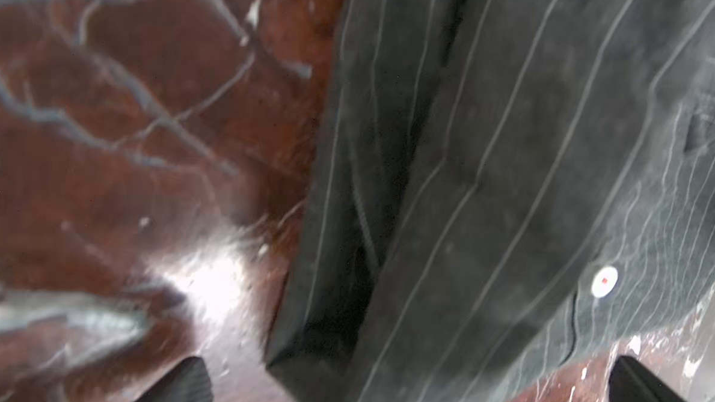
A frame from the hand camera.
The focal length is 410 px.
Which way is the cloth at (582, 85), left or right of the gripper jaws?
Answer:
right
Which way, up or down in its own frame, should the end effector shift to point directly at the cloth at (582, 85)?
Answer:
up
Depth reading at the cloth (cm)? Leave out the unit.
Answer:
8.2
